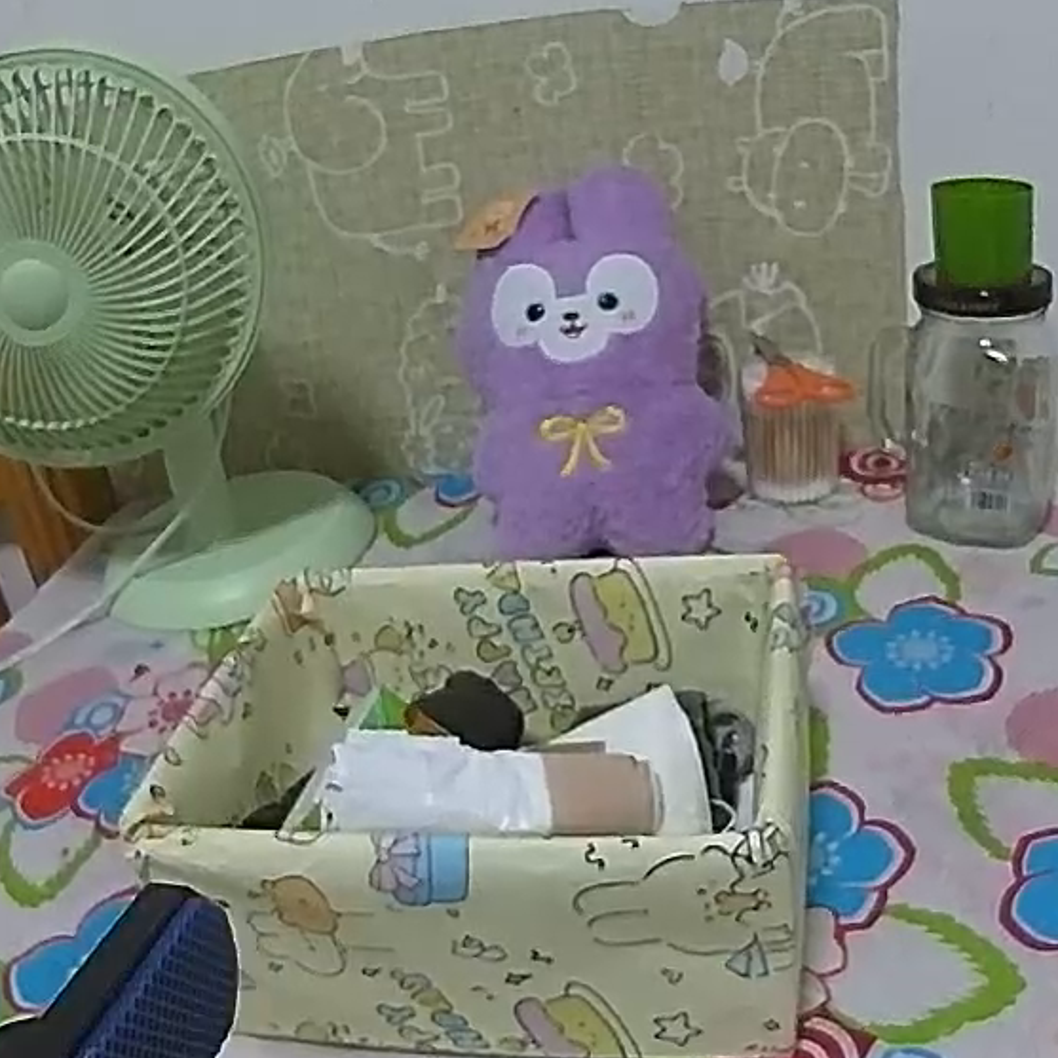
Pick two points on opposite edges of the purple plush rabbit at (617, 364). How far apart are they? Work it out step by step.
Actual size ≈ 12.7 cm
Opposite edges: (470, 385), (701, 353)
Size in pixels = sqrt((701 - 470)^2 + (385 - 353)^2) = 233 px
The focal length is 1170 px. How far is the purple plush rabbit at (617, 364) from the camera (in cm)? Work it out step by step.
Depth = focal length * actual size / size in pixels = 1170 * 12.7 / 233 = 63.8 cm
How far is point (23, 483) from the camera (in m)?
0.726
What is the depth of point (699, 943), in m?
0.307
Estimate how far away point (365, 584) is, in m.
0.430
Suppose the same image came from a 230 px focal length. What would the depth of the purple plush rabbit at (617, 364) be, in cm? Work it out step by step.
Depth = focal length * actual size / size in pixels = 230 * 12.7 / 233 = 12.5 cm
